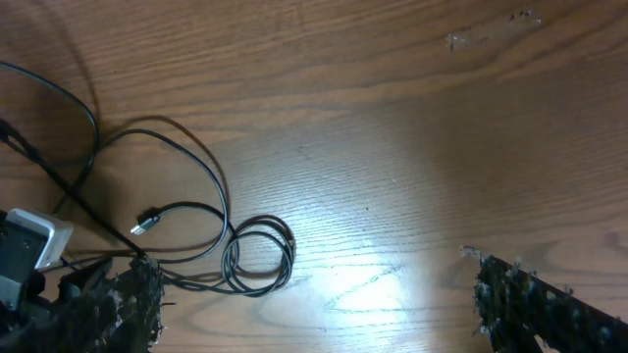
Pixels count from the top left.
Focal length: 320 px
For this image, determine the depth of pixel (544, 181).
roughly 32.1 centimeters
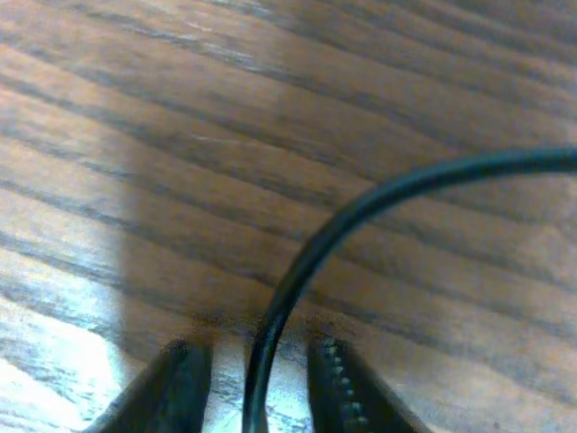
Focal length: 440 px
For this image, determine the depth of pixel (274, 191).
roughly 9.3 centimeters
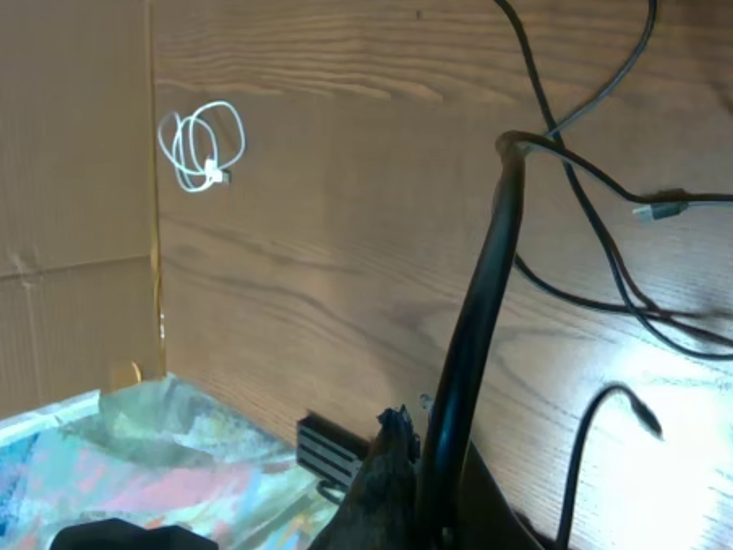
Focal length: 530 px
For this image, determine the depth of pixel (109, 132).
roughly 77.5 centimeters
